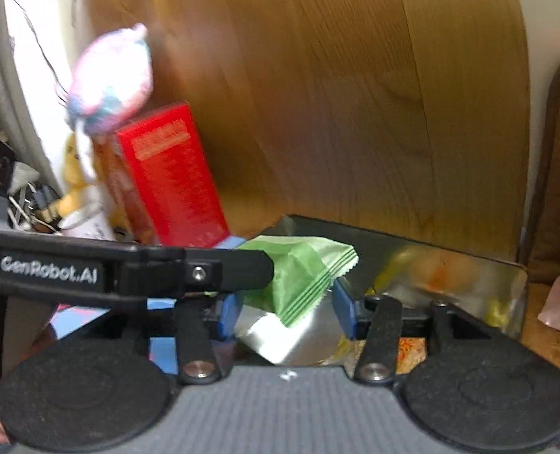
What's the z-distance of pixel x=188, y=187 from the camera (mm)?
366 mm from the camera.

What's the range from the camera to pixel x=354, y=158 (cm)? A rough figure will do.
Depth: 32 cm.

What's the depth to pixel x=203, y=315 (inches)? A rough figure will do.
Estimated at 3 in.

